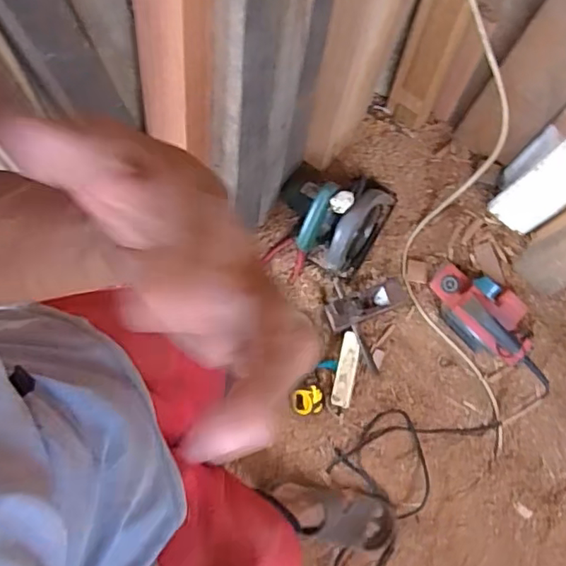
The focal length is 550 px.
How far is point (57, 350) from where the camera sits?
58.7cm

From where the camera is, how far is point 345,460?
122.3 cm

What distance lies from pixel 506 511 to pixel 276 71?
985 mm

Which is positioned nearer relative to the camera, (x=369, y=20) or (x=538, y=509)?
(x=369, y=20)

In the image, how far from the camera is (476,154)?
1.248 meters

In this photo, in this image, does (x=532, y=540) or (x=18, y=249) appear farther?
(x=532, y=540)

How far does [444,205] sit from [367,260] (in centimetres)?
22.4

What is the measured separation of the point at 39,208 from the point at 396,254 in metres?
1.002

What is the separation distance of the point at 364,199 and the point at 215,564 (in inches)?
26.50

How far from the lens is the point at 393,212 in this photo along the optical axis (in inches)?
49.34

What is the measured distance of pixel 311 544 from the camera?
1245mm

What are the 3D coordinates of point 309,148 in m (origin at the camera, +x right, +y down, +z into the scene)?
(0.065, -0.303, 1.176)

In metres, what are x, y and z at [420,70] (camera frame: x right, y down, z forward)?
(0.318, -0.495, 1.162)

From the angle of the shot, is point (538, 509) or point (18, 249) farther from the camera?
point (538, 509)

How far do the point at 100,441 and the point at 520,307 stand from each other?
0.889m

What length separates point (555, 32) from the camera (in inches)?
36.48

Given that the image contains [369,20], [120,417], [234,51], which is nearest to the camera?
[120,417]

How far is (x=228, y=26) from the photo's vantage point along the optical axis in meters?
0.755

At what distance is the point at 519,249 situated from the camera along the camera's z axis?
46.94 inches

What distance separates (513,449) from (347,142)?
77.4 cm

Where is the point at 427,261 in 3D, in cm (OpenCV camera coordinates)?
(34.0, -5.6, 123.3)

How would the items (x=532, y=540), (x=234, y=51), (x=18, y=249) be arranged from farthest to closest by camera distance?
(x=532, y=540), (x=234, y=51), (x=18, y=249)

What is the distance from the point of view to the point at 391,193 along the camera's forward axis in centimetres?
125.4
